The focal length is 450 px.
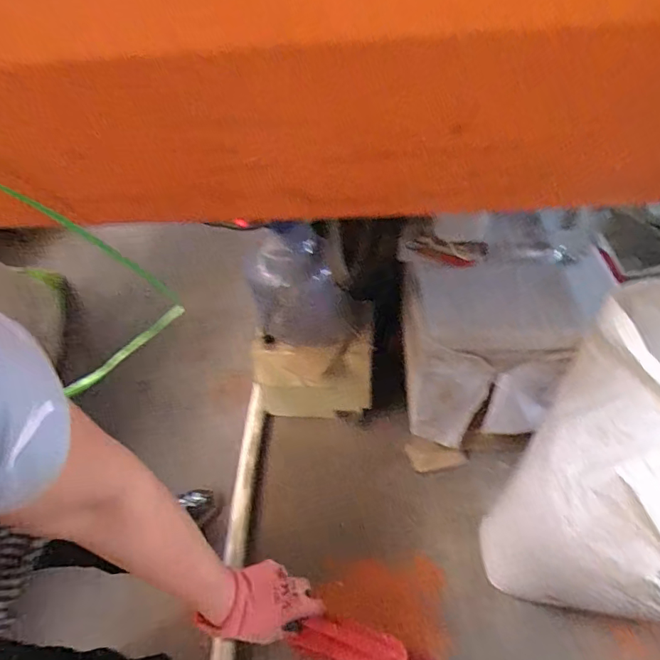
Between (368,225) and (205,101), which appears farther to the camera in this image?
(368,225)

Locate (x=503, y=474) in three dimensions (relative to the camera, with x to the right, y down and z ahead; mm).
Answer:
(421, 351, 1094)

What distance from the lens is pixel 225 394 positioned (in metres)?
1.371

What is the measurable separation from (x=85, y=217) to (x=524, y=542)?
0.909 meters

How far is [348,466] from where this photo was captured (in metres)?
1.200

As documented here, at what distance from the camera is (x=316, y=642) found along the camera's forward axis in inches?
21.95

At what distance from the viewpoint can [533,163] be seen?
1.251ft

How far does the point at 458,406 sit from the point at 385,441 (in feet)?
0.910

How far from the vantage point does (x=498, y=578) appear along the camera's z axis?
945 millimetres

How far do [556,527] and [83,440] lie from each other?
76.0 centimetres

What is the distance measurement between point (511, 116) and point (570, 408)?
1.991ft

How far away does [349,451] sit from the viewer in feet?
4.009

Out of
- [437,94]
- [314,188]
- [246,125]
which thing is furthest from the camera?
[314,188]

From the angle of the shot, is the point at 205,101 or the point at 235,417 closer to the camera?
the point at 205,101

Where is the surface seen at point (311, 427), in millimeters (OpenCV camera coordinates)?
(-53, 273, 1261)

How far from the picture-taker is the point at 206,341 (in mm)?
1429

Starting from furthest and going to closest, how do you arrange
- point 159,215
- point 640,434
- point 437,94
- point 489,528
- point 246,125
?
point 489,528 > point 640,434 > point 159,215 > point 246,125 > point 437,94

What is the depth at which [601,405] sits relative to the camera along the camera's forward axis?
701mm

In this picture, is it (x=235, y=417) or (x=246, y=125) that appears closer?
(x=246, y=125)

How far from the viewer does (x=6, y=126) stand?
368 millimetres

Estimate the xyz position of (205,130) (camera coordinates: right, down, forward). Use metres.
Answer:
(-0.096, -0.154, 0.348)

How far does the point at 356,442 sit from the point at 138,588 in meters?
0.598

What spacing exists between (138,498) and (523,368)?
0.757 m
